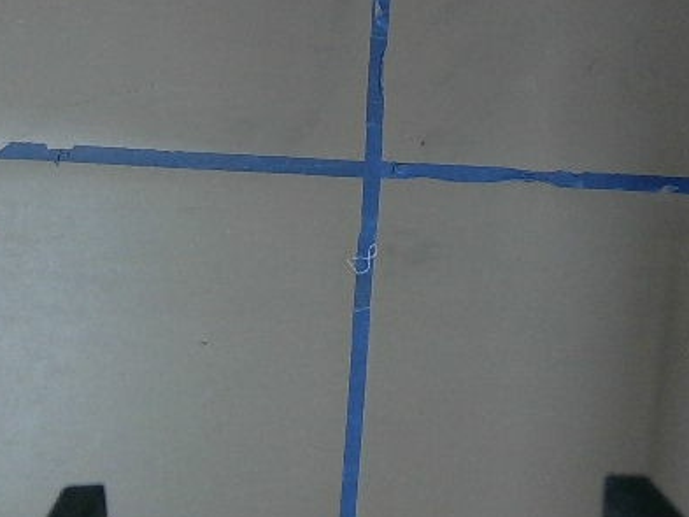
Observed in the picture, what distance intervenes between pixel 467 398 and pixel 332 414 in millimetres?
83

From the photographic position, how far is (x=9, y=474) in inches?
19.30

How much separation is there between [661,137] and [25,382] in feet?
1.336

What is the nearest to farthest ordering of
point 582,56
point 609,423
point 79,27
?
point 79,27, point 582,56, point 609,423

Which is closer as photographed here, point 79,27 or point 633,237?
point 79,27

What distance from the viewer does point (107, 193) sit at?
466 mm

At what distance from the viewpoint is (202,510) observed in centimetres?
50.5

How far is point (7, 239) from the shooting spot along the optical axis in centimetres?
46.5

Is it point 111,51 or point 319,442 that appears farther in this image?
point 319,442

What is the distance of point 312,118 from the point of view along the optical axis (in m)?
0.470

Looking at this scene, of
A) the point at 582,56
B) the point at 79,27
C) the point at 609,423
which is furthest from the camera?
the point at 609,423

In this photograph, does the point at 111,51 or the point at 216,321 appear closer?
the point at 111,51

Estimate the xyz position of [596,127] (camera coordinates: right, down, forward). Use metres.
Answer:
(0.149, -0.078, 0.486)

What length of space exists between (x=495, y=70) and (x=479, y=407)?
20.4cm

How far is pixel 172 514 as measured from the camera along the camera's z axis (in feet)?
1.653

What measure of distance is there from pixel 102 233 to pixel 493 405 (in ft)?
0.848

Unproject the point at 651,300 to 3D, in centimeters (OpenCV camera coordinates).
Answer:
(18.6, 2.5, 50.8)

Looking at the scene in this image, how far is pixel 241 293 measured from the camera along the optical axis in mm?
484

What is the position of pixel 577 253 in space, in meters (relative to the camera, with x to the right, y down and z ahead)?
(0.140, -0.004, 0.499)

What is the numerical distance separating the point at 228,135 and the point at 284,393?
159 millimetres

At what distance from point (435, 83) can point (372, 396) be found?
0.193 meters

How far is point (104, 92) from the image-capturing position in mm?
456

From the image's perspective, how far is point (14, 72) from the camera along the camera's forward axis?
449 millimetres
